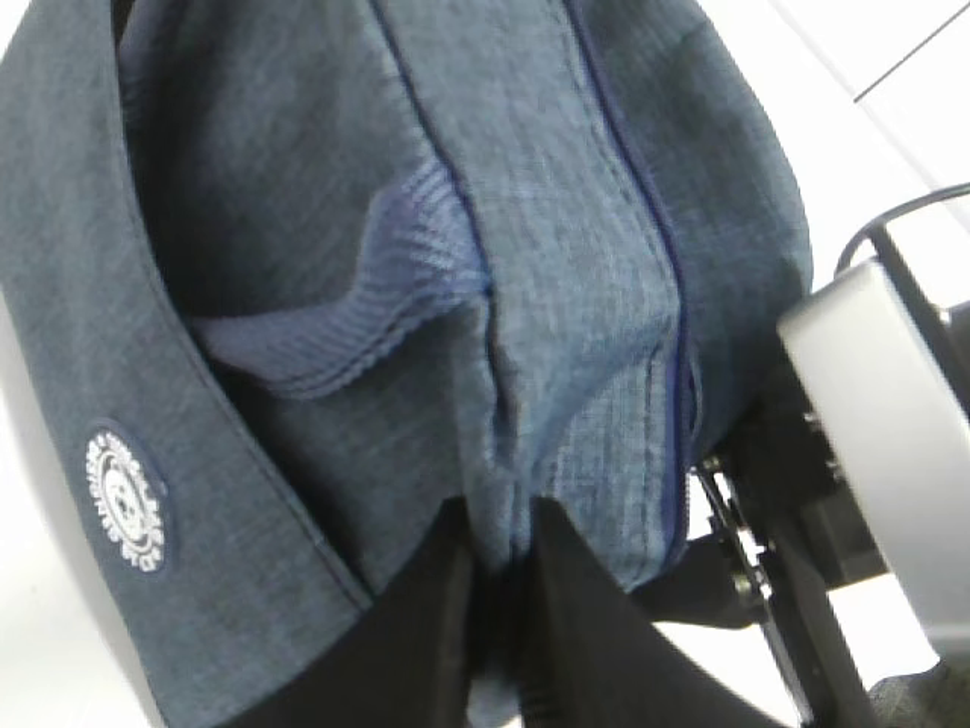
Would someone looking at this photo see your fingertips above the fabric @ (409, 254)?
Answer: No
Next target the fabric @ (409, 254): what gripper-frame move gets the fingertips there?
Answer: Left by 1.2 cm; up by 5.2 cm; back by 0.7 cm
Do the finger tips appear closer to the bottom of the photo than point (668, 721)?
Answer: No
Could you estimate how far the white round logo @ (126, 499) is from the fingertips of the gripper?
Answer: Approximately 9.7 cm
